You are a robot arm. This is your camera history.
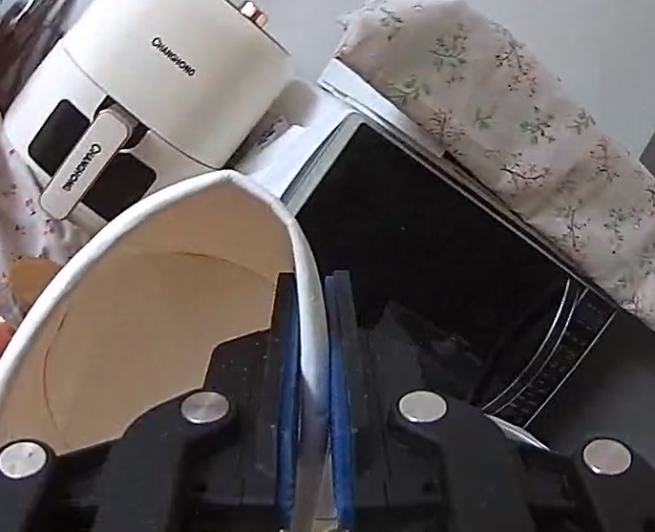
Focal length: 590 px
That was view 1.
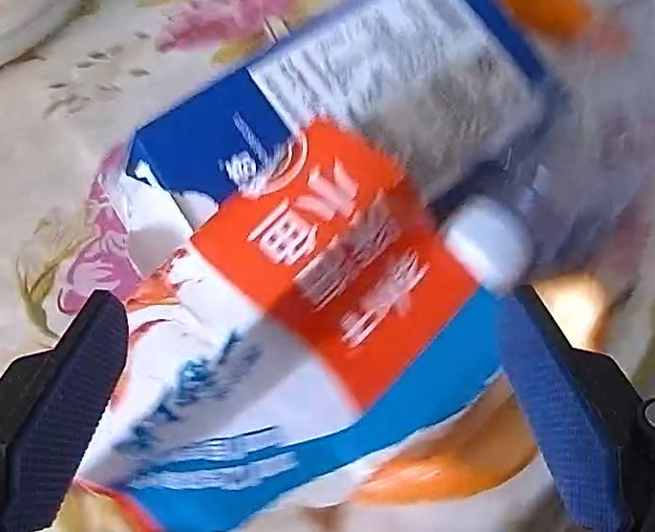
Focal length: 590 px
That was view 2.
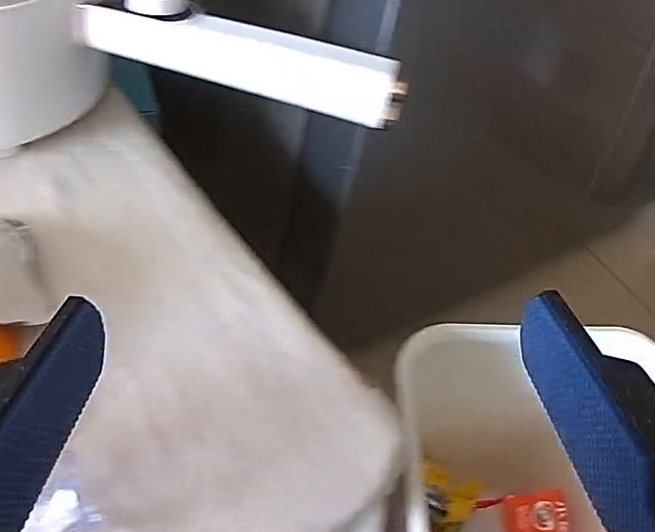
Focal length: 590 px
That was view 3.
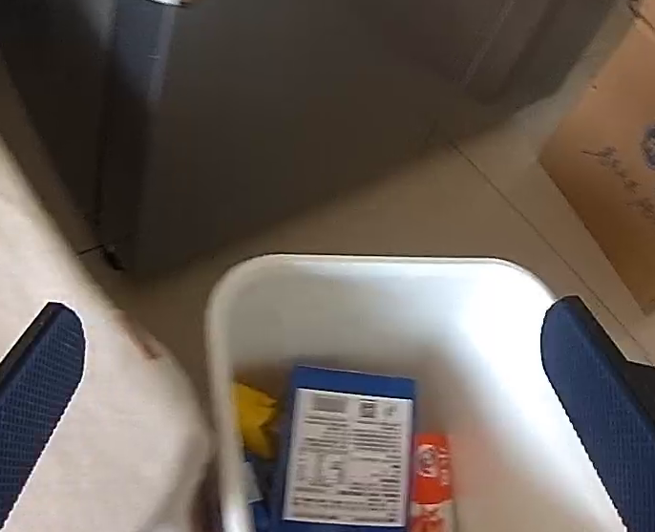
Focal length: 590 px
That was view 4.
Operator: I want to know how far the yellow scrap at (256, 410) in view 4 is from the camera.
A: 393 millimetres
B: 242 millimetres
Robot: A
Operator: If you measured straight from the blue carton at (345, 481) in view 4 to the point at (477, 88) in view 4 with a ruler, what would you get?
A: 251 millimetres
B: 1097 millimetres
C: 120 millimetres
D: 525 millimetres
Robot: D
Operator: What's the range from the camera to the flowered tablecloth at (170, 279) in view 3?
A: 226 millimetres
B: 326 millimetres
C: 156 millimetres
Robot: B
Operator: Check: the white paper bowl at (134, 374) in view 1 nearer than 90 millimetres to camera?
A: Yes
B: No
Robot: B
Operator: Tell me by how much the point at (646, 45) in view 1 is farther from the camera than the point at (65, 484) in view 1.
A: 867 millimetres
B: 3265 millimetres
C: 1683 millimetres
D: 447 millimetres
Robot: A
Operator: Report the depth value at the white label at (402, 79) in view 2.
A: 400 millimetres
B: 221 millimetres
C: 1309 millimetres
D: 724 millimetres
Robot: B
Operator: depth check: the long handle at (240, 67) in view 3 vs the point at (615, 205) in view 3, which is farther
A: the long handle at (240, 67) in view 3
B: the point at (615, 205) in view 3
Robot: B
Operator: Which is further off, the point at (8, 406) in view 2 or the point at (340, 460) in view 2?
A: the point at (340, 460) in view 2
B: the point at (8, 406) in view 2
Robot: A
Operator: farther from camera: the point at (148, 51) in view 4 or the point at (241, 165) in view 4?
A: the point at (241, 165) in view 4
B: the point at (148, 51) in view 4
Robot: A
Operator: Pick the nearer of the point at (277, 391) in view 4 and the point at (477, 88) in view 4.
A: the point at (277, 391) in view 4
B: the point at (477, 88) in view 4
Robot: A
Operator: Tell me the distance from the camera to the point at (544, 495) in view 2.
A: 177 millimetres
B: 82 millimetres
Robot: A
